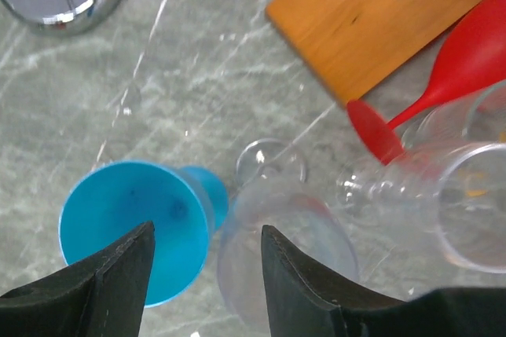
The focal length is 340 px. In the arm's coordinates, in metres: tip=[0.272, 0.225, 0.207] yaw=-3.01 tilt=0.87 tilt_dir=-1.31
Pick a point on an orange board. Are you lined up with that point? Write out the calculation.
Orange board: at (355, 37)
Going straight down, the gripper lands at: (244, 203)
Gap right in the image ≈ 0.102 m
Gap up in the image ≈ 0.151 m
Image right, in the arm's axes = (cos(yaw), sin(yaw)) = (cos(-3.01), sin(-3.01)) = (-0.991, -0.131)
Image up, in the arm's axes = (-sin(yaw), cos(yaw)) = (0.131, -0.991)
Move = gap right · image right + gap up · image up = 0.102 · (-0.991, -0.131) + 0.151 · (0.131, -0.991) = (-0.081, -0.163) m
Target = tip + move = (0.272, 0.225) + (-0.081, -0.163) = (0.191, 0.062) m
Length of the move = √((-0.081)² + (-0.163)²) = 0.182 m
Lined up (within 0.02 m)? 0.182 ≥ 0.02, so no
